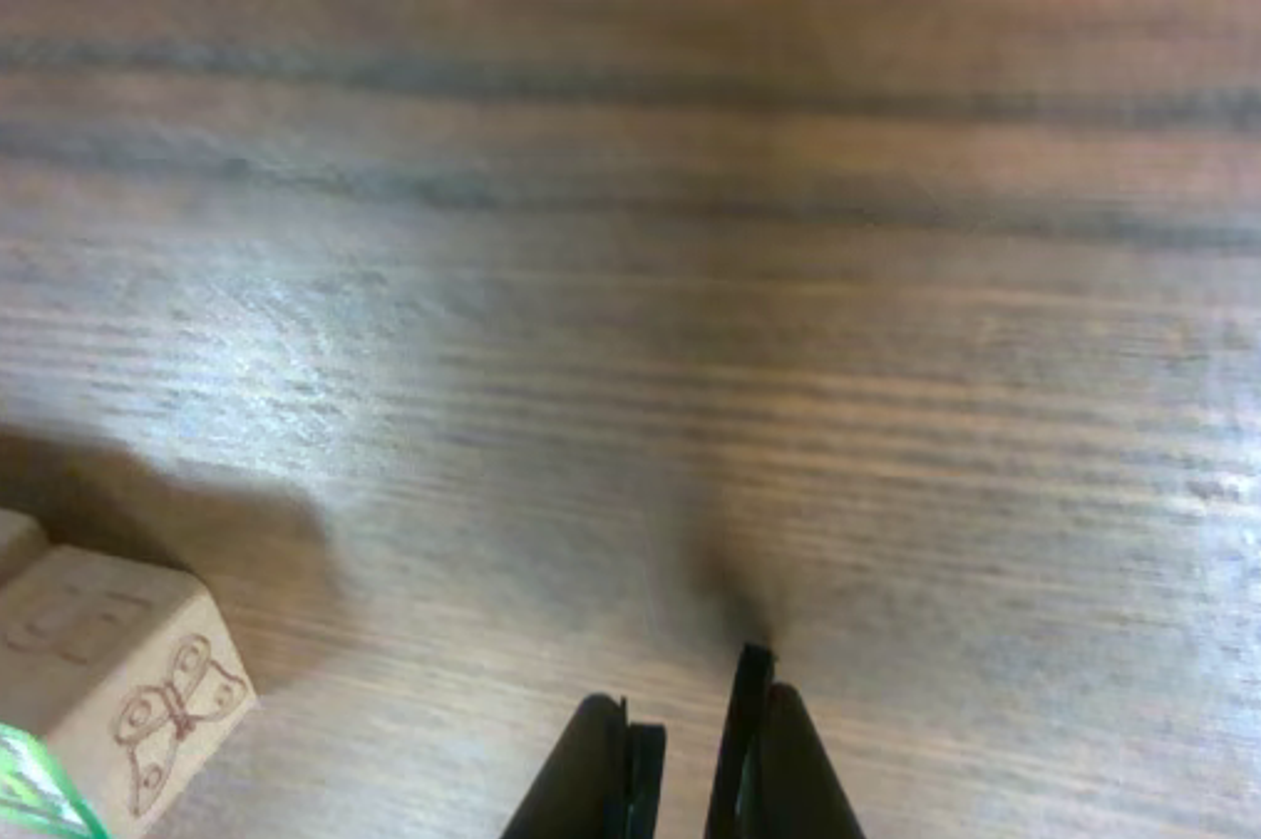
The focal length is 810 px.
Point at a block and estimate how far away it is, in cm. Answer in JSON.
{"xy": [78, 696], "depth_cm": 10.6}
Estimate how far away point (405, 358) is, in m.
0.090
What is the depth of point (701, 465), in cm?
8.7
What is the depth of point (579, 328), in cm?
8.2
